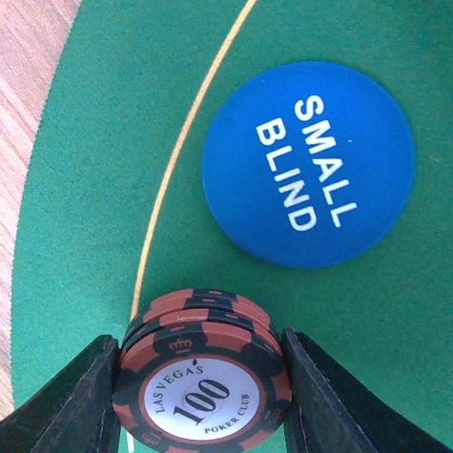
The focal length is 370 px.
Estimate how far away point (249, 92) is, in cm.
8.7
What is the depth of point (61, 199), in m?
0.102
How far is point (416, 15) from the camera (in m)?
0.082
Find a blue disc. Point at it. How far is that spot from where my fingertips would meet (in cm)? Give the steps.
Where the fingertips would meet: pixel (201, 353), depth: about 9.6 cm
Blue disc: pixel (309, 153), depth: about 8.6 cm
Forward = object depth - fingertip depth = 8.6 - 9.6 = -1.0 cm
Right of the fingertips: about 2.5 cm
Down from the fingertips: about -5.0 cm
Distance = sqrt(forward^2 + right^2 + down^2) = sqrt((-1.0)^2 + 2.5^2 + (-5.0)^2) = 5.7 cm
